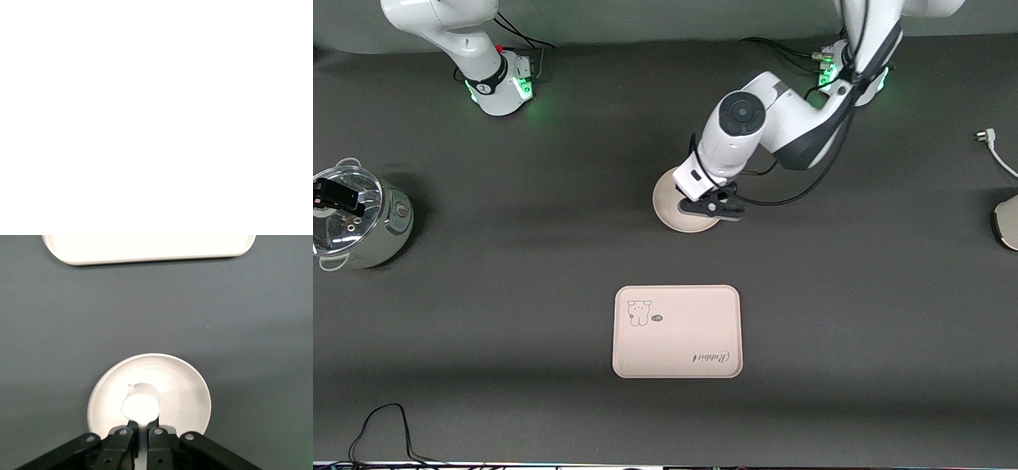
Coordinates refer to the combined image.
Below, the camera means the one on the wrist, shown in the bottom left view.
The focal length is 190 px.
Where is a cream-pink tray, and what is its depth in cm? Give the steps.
Pixel: (146, 247)
Edge pixels: (49, 250), (248, 250)
Size in the image = 248 - 49 = 199 px
Real size ≈ 28.8 cm
Depth = focal length * real size / size in the image = 190 * 28.8 / 199 = 27.5 cm
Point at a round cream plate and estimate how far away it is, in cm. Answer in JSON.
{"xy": [188, 392], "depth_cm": 31.5}
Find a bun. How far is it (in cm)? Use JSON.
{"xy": [141, 405], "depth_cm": 13.2}
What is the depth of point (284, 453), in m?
0.386
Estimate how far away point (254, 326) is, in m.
0.326
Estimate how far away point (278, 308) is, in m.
0.326
